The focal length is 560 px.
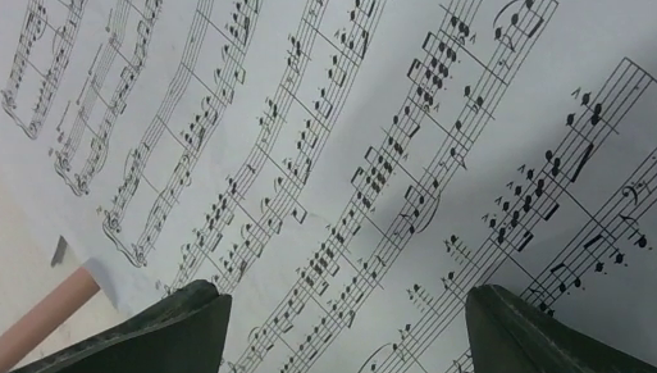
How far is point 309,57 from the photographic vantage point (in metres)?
0.17

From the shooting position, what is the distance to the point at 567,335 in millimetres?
99

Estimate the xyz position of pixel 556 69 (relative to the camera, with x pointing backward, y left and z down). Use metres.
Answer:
(-0.123, -0.051, -0.026)

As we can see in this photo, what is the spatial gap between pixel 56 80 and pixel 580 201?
0.26 metres

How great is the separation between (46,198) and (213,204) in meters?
0.16

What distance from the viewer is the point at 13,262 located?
0.41 m

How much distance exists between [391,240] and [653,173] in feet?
0.24

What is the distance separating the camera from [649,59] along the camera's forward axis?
110 millimetres

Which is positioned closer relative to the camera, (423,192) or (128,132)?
(423,192)

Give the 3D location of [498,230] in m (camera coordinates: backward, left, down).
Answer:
(-0.141, -0.044, 0.011)

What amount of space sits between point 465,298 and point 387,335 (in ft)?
0.11

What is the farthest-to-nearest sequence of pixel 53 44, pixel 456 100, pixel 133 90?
1. pixel 53 44
2. pixel 133 90
3. pixel 456 100

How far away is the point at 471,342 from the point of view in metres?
0.15

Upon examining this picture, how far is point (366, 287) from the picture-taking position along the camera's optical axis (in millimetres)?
178

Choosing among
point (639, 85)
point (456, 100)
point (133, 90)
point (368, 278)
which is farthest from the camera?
point (133, 90)

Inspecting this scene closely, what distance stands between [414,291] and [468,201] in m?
0.04

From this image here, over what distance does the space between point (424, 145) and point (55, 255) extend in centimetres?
28.5

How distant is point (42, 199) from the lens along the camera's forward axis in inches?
13.37

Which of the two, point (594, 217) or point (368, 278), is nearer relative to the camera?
point (594, 217)

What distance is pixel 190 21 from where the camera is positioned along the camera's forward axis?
0.21 meters

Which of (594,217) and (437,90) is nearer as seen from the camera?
(594,217)

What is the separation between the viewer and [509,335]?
0.11m

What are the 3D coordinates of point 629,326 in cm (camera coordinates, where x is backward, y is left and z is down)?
(-12.3, -7.0, 3.2)
